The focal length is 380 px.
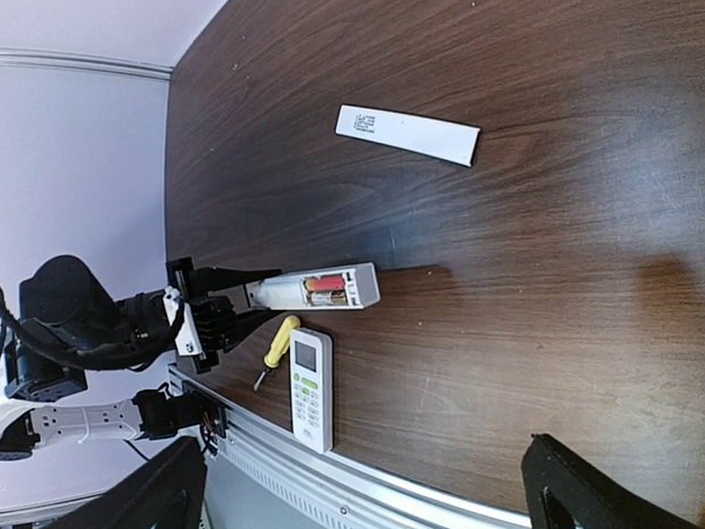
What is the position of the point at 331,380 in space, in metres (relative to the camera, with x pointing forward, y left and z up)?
(0.381, 0.022, -0.120)

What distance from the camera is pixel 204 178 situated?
0.605m

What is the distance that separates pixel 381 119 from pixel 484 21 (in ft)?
0.402

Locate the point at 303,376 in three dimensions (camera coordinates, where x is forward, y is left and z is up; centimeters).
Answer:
(39.7, 5.3, -12.0)

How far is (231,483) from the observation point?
61.8 centimetres

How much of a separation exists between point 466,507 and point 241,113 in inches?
21.63

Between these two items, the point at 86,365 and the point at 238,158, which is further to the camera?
the point at 238,158

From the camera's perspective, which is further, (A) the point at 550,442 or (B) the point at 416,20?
(B) the point at 416,20

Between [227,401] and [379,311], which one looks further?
[227,401]

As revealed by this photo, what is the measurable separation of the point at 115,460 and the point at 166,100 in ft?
2.824

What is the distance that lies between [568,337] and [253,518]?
0.625m

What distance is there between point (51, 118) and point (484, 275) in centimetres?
92.0

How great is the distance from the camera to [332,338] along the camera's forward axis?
1.257ft

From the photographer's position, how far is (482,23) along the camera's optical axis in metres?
0.241

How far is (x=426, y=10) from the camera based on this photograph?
0.906 ft

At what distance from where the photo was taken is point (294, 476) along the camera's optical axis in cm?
45.1

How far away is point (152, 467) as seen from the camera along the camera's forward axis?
7.2cm

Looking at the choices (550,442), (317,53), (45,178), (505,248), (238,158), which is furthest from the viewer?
(45,178)

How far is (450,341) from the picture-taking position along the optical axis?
284 millimetres

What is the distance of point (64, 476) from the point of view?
59.9 cm

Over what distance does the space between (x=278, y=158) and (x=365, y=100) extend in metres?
0.148

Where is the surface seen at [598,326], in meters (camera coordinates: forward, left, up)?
(0.203, -0.154, -0.040)

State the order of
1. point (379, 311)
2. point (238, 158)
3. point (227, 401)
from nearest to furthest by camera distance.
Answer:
point (379, 311) < point (238, 158) < point (227, 401)
